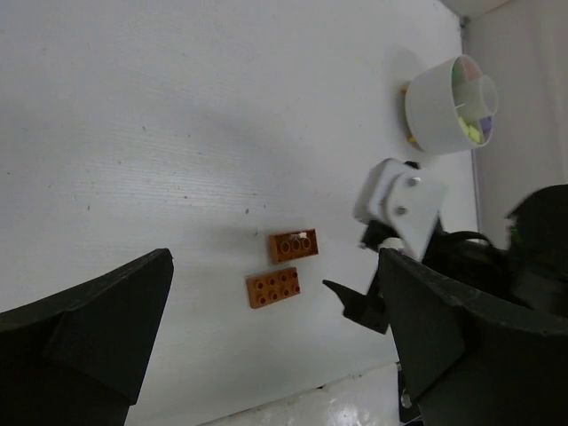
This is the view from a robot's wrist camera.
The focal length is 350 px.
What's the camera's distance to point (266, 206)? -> about 39.5 cm
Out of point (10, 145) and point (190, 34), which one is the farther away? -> point (190, 34)
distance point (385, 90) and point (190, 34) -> about 33.5 cm
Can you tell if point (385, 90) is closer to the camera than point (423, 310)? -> no
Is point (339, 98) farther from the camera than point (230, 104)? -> yes
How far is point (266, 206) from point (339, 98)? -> about 20.9 cm
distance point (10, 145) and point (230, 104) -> about 20.2 cm
